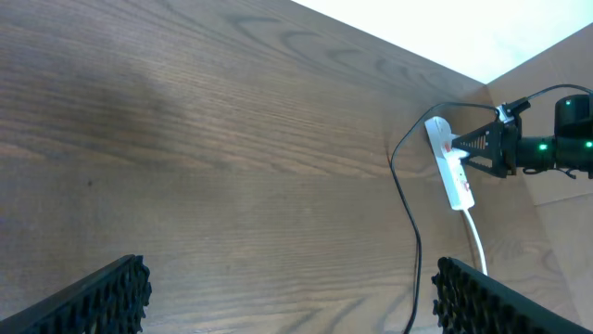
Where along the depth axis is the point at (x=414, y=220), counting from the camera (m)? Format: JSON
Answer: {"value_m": 0.545}
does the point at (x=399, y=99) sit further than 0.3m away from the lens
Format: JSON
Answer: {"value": true}
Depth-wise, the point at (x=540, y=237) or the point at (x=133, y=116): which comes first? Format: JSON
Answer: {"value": "point at (x=133, y=116)"}
